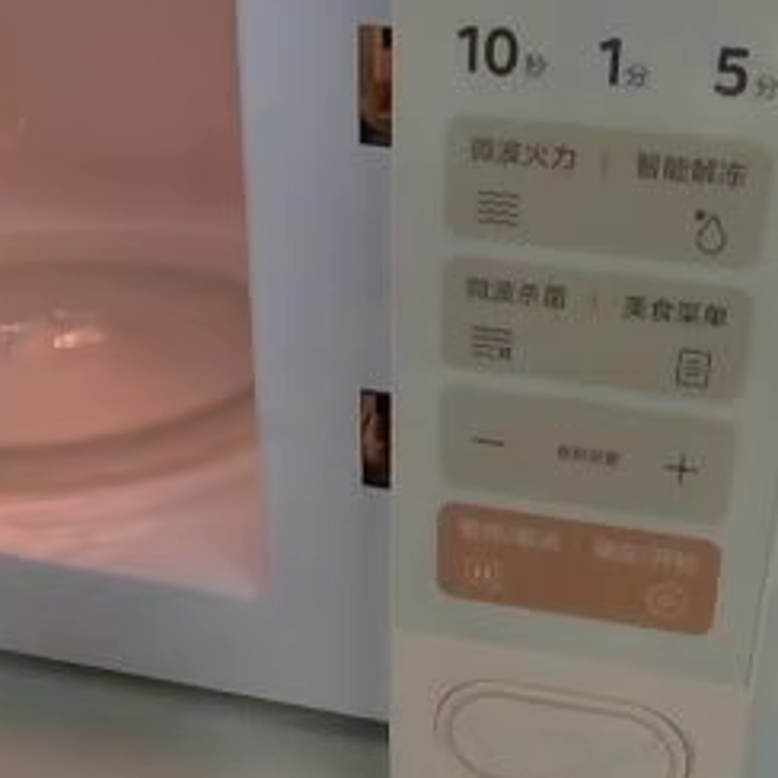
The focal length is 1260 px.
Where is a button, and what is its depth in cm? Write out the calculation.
Location: (565, 747)
Edges: (438, 721), (686, 766)
Size in pixels = sqrt((686 - 438)**2 + (766 - 721)**2) = 252 px
Physical size ~ 5.7 cm
Distance from the camera = focal length * physical size / size in pixels = 1260 * 5.7 / 252 = 28.5 cm
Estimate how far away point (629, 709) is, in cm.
27.3
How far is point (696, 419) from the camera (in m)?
0.240
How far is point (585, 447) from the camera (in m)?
0.247
